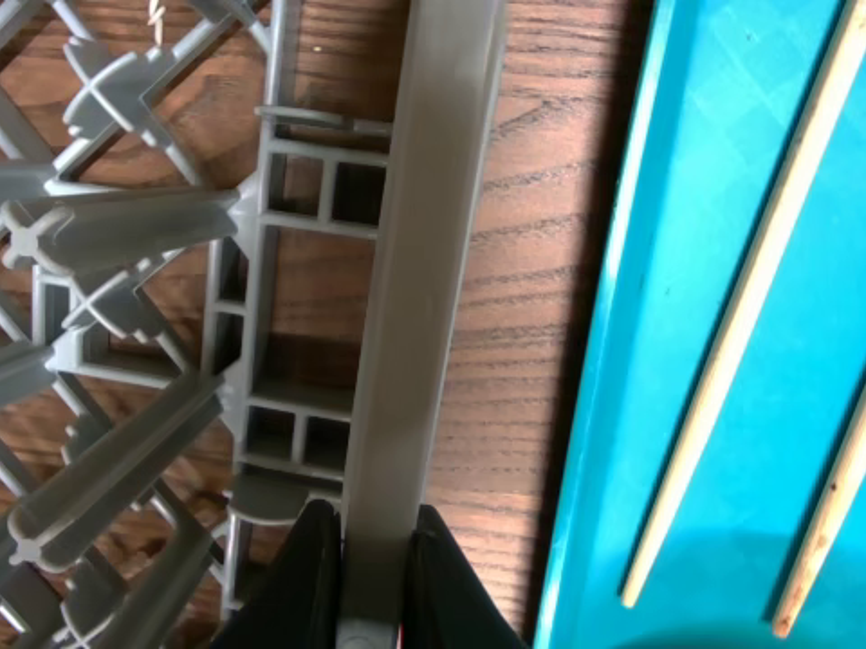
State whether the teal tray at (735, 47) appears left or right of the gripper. right
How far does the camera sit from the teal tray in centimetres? 14.8
